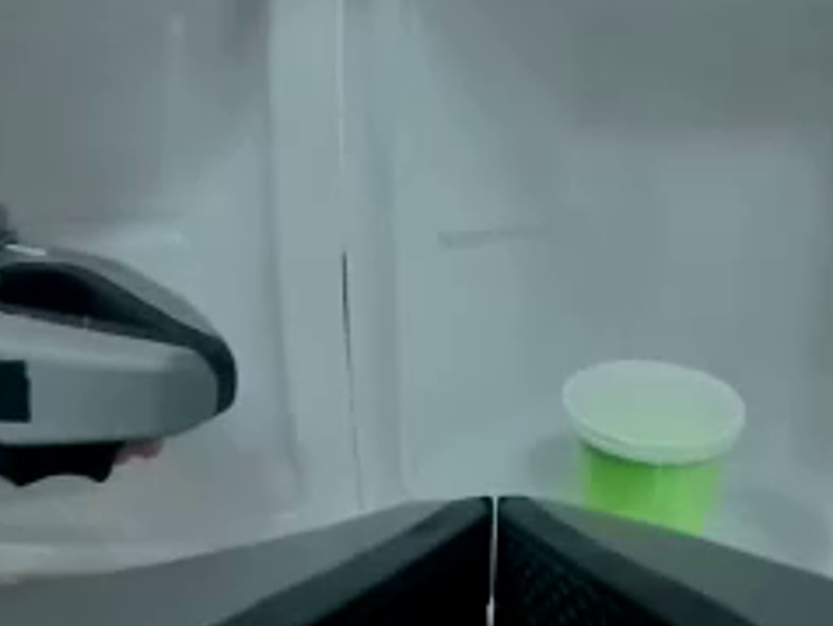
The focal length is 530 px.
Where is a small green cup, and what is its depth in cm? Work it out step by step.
Pixel: (659, 428)
Edges: (570, 420), (723, 460)
Apparent size = √((723 - 570)² + (460 - 420)²) = 158 px
Actual size ≈ 5.8 cm
Depth = focal length × actual size / apparent size = 530 × 5.8 / 158 = 19.5 cm
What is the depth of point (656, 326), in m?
0.338
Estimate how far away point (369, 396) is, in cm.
25.6
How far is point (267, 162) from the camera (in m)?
0.232
